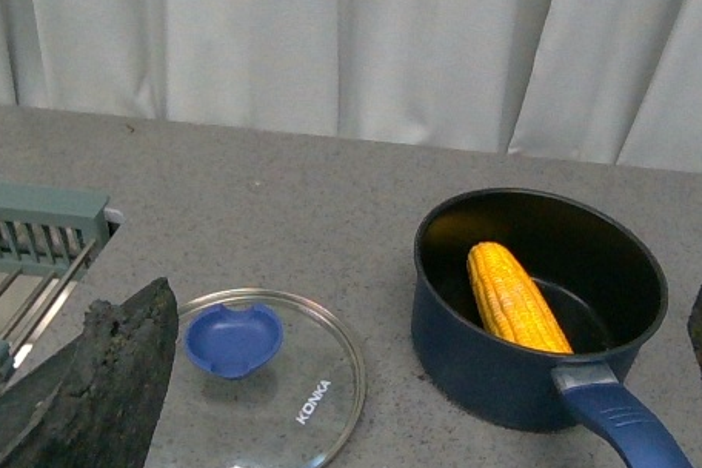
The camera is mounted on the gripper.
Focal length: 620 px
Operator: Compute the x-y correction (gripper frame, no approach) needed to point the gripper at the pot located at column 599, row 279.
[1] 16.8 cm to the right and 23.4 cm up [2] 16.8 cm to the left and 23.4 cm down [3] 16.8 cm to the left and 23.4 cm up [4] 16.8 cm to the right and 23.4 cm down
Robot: 4
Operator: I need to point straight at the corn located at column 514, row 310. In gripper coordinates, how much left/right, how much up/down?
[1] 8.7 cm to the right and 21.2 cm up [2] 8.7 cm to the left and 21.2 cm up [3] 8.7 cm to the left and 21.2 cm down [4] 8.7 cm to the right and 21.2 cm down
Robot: 4
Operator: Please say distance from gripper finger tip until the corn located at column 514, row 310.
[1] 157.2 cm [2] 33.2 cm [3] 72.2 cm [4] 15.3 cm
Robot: 2
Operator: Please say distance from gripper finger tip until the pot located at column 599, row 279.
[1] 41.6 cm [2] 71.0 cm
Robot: 1
